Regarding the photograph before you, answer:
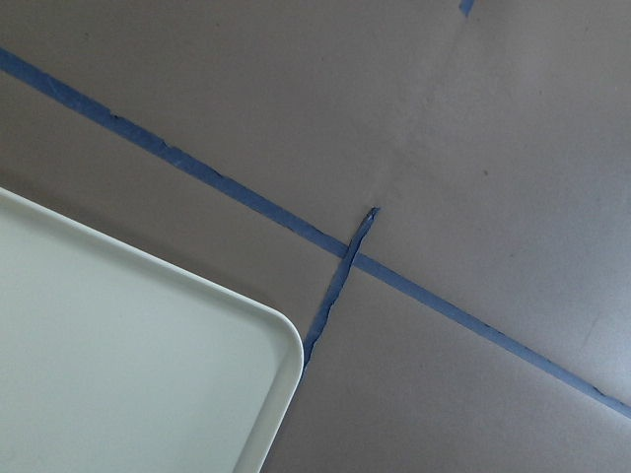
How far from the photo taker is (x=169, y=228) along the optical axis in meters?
0.259

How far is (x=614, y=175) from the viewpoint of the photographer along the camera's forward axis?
0.425 metres

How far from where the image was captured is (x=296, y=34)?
288 mm

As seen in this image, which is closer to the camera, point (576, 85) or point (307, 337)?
point (307, 337)

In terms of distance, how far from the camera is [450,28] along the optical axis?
0.339m

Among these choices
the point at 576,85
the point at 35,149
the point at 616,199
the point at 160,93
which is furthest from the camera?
the point at 616,199

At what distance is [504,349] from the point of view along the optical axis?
1.219ft

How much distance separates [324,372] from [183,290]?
10.9cm

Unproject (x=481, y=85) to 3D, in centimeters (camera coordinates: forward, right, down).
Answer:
(35.3, 12.8, -11.9)

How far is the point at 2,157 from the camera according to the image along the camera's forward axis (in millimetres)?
225

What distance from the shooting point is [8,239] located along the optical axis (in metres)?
0.225

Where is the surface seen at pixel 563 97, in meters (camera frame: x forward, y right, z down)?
(0.393, 0.212, -0.122)

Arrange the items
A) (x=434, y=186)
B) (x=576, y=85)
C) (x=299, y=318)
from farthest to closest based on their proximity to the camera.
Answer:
(x=576, y=85)
(x=434, y=186)
(x=299, y=318)

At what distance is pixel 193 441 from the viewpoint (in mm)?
265

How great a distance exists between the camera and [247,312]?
10.80 inches

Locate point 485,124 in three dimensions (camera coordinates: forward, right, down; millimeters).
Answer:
(356, 132, -89)

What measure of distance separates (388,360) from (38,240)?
0.752 feet

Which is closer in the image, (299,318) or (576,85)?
(299,318)

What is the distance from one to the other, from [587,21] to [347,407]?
15.31 inches

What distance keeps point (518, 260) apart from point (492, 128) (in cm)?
10.9

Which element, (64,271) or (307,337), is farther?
(307,337)

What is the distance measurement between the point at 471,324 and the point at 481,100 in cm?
17.4

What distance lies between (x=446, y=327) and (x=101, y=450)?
0.240 meters
